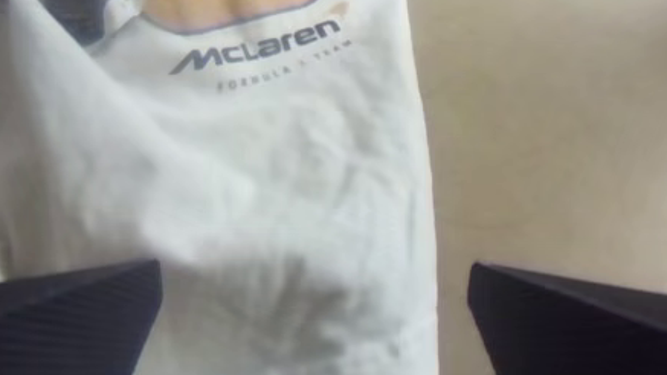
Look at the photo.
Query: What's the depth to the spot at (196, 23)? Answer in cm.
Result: About 21.6 cm
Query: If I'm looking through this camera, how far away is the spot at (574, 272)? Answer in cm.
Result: About 19.3 cm
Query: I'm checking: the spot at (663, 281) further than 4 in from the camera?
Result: Yep
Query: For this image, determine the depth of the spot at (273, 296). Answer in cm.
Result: About 15.7 cm
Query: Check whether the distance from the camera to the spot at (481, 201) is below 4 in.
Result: Nope
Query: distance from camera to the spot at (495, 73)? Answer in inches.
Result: About 9.5 in
